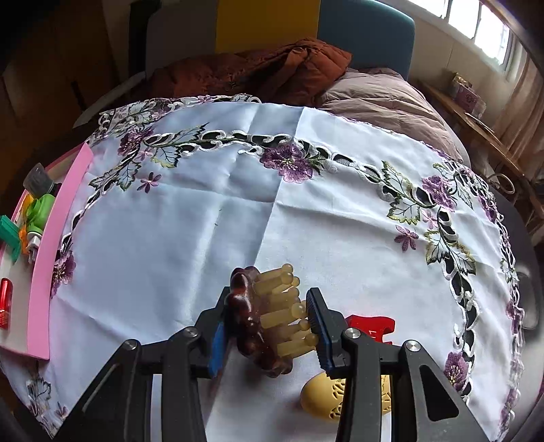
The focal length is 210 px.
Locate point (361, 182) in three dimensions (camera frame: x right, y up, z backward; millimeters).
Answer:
(96, 59, -202)

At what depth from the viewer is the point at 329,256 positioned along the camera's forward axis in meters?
0.16

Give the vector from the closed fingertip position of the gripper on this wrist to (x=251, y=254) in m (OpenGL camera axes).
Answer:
(-0.016, 0.024, -0.028)

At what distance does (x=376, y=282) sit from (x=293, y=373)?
0.10 metres

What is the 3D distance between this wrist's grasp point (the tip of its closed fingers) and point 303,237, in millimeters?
59

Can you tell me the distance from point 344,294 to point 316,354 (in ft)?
0.16

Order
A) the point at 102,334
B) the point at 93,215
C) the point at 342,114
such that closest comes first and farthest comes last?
the point at 102,334
the point at 93,215
the point at 342,114

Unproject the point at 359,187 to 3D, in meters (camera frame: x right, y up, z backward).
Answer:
(0.092, 0.052, -0.199)

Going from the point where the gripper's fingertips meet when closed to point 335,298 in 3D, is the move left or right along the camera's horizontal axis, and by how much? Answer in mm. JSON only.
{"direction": "right", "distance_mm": 46}

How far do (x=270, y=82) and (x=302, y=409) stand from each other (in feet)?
1.86

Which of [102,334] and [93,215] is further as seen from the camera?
[93,215]

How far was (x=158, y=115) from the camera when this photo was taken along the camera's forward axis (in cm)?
27.4

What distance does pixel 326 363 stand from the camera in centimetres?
6.7

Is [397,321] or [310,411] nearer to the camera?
[310,411]

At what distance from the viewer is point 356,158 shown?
222 millimetres

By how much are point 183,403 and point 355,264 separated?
15.1 centimetres

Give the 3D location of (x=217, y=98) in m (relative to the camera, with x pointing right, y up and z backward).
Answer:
(-0.094, 0.246, -0.301)

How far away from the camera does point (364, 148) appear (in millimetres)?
234

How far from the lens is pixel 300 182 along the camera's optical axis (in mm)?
196

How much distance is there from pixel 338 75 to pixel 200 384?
0.63m

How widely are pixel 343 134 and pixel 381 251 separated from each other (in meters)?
0.17

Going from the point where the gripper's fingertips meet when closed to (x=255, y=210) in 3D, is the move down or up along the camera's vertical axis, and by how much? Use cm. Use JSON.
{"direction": "up", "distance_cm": 6.0}

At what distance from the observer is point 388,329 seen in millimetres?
120

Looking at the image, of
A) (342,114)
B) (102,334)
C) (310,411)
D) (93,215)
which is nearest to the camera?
(310,411)

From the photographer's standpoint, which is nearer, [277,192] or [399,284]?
[399,284]

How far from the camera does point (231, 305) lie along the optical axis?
0.09m

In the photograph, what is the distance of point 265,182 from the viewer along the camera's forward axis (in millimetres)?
194
